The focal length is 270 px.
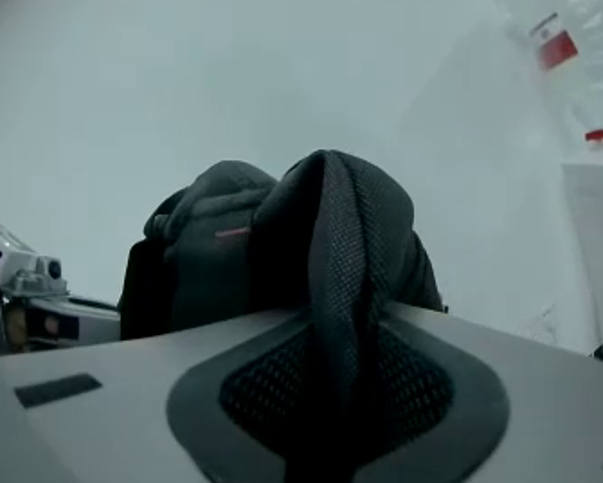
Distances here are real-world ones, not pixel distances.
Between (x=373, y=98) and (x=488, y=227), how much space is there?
0.476 metres

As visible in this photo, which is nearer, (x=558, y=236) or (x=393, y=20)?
(x=393, y=20)

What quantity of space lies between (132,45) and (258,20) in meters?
0.441

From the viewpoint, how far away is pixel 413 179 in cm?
64.4

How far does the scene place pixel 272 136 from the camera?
2.216 feet

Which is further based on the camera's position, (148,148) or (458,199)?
(148,148)

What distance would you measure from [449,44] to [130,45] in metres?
1.000

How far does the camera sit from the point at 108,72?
0.716 m

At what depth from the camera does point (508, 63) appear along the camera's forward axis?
0.524m

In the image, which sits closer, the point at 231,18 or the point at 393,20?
the point at 393,20

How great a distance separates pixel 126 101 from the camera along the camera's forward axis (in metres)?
0.723

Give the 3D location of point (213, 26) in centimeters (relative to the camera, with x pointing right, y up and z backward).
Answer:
(-28.8, 60.5, -63.5)

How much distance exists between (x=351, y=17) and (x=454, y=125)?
0.420 meters

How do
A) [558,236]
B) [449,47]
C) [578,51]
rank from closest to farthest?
1. [578,51]
2. [449,47]
3. [558,236]

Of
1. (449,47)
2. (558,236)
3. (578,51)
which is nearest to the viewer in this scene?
(578,51)

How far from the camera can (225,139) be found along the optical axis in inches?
27.42

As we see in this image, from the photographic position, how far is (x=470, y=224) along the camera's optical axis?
25.39 inches

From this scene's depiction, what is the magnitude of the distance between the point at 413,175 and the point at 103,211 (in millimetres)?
940

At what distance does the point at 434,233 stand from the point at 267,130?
1.705 feet

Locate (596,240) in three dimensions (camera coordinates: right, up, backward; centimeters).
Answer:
(76.3, -5.2, -48.2)

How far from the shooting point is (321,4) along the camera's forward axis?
1.888 ft

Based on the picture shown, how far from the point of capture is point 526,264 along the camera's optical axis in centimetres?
64.5

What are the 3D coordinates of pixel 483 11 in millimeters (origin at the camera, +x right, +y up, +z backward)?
(523, 654, -497)
